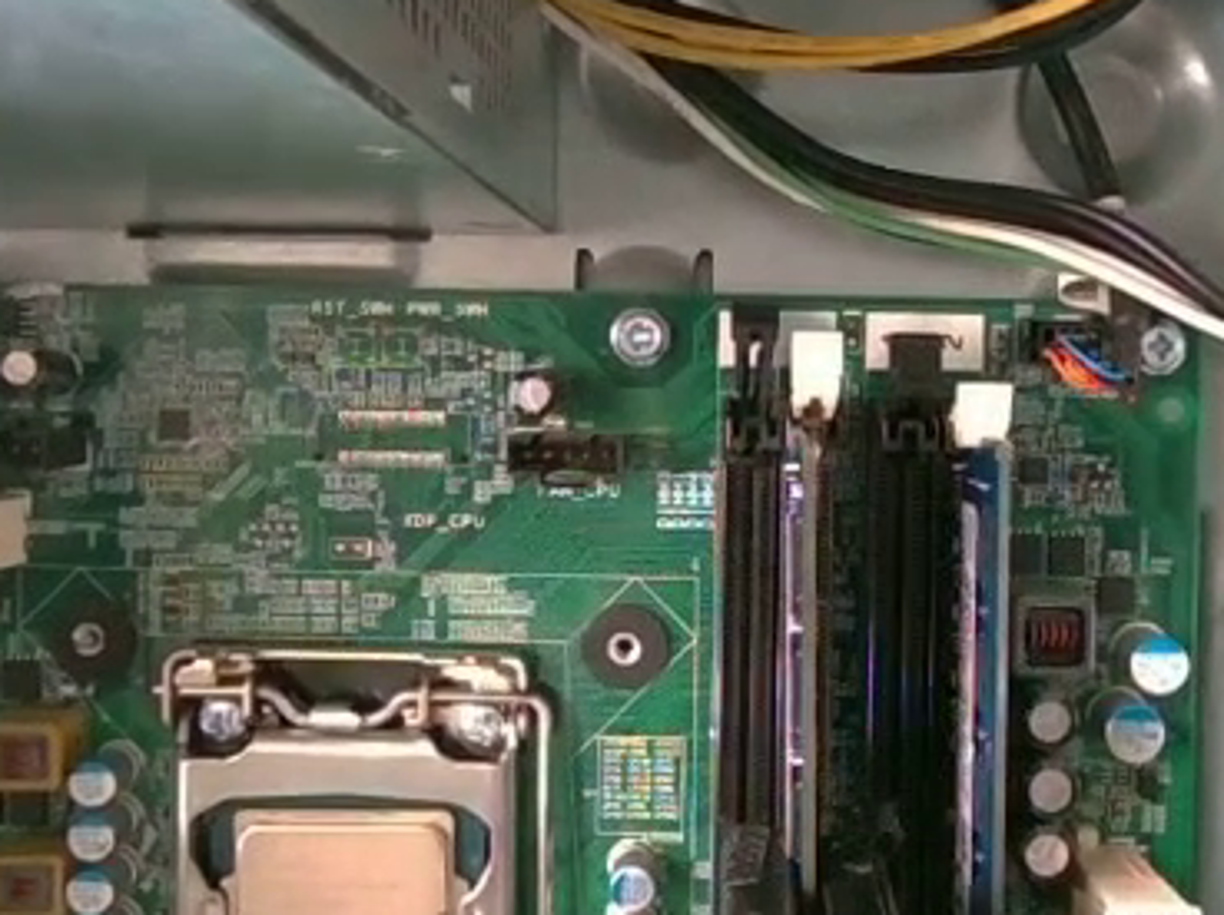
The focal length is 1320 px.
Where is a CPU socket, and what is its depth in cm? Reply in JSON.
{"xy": [363, 860], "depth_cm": 17.8}
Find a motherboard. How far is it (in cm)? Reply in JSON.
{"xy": [184, 677], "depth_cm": 18.0}
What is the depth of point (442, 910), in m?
0.178
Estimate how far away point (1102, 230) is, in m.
0.180
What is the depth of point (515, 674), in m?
0.183
